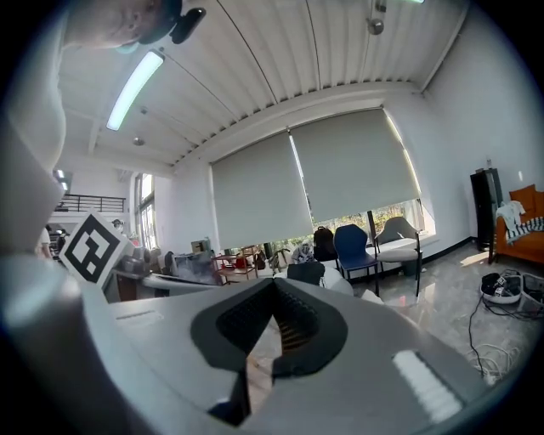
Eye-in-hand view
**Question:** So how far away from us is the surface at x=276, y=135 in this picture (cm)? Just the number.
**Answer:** 201.2

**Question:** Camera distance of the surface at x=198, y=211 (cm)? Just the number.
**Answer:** 229.3

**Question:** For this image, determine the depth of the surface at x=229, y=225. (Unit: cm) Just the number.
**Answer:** 224.3

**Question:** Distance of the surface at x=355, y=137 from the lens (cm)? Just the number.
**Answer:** 158.1

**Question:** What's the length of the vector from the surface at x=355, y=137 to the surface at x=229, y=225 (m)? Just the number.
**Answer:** 2.548

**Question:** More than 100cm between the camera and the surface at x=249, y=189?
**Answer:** Yes.

